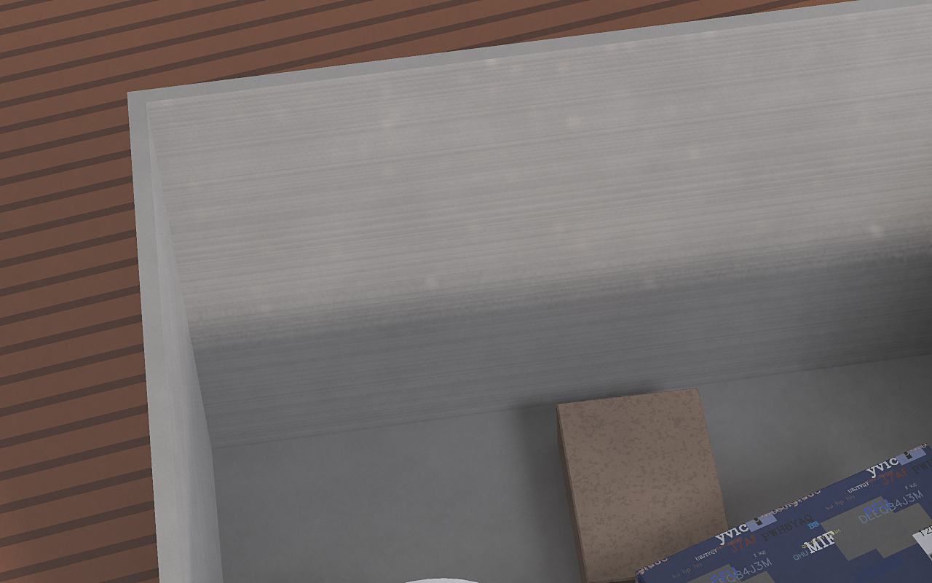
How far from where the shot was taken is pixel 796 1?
54.64 inches

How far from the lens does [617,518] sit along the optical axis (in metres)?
1.123

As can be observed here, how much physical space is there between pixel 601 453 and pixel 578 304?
0.218 feet

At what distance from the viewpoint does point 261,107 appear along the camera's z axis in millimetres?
1046

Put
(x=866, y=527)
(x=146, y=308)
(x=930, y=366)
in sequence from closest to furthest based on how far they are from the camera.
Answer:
(x=146, y=308) → (x=866, y=527) → (x=930, y=366)

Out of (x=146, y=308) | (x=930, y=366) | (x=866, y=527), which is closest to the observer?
(x=146, y=308)

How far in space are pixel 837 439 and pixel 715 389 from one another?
6.2cm

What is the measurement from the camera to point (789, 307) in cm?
117.7

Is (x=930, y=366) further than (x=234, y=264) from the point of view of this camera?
Yes

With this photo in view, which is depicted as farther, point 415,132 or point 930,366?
point 930,366

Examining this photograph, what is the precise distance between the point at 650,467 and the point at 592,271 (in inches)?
3.49

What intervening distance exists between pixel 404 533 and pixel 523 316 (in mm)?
109

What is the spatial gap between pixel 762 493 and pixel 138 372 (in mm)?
298

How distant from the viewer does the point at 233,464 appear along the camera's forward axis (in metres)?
1.190

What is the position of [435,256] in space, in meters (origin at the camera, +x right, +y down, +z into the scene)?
(-0.013, -0.015, 1.122)

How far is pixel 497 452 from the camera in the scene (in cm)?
118.7

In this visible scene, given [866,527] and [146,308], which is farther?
[866,527]

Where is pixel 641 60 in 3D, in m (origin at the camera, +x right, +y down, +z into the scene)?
(0.071, -0.093, 1.055)

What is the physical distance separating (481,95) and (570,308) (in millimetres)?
138

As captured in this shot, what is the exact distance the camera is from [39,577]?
1.155 m

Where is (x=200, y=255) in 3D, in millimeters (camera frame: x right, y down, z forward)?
(-111, -15, 1103)

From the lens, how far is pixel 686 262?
1146 mm

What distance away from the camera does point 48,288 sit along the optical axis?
1.273 meters
